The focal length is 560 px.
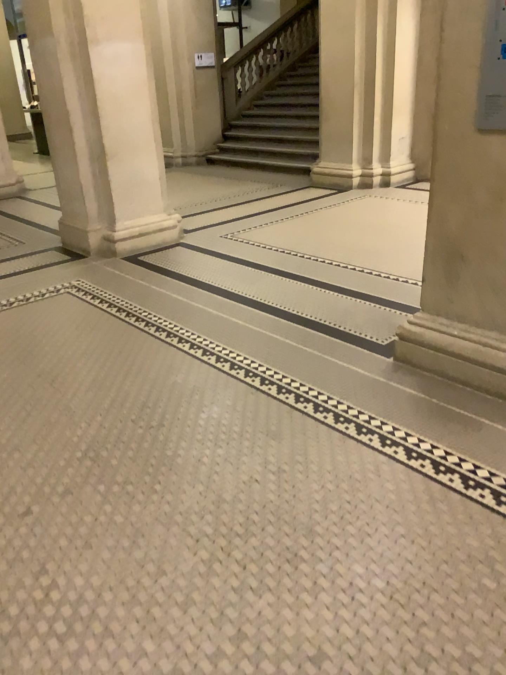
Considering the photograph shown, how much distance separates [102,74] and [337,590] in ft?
14.9

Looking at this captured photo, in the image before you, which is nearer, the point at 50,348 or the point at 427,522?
the point at 427,522

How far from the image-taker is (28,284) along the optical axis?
453 centimetres

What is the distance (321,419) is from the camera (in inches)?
101

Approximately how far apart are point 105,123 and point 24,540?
392 centimetres

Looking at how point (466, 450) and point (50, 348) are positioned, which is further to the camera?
point (50, 348)

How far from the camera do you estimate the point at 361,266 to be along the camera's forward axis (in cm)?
445

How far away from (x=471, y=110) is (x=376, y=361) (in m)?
1.29

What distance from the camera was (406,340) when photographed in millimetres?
2959

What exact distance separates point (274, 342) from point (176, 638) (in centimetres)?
192

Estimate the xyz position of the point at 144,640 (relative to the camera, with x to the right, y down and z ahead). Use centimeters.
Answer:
(-30, 88, 159)

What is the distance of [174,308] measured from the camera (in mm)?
3898

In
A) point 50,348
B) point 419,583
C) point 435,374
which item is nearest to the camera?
point 419,583

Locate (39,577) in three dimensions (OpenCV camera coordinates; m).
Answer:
(-0.69, 0.80, 1.82)

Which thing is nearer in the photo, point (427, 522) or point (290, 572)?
point (290, 572)

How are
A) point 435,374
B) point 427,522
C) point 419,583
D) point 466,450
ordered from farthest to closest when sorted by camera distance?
point 435,374
point 466,450
point 427,522
point 419,583

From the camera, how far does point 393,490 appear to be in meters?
2.11

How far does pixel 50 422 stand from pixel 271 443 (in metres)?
1.08

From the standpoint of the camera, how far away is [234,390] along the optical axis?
9.32ft

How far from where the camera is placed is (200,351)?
3258 millimetres

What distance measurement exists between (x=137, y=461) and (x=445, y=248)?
1.74 metres

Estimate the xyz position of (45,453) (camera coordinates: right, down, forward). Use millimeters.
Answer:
(-901, 537, 2443)

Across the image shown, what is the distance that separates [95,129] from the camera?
4.82 m
